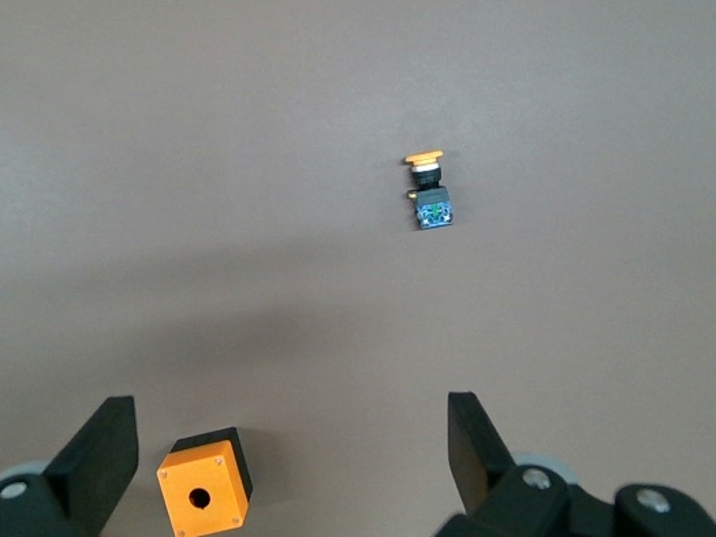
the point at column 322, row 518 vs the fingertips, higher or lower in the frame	lower
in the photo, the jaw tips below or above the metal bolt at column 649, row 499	above
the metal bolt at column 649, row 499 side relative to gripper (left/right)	right
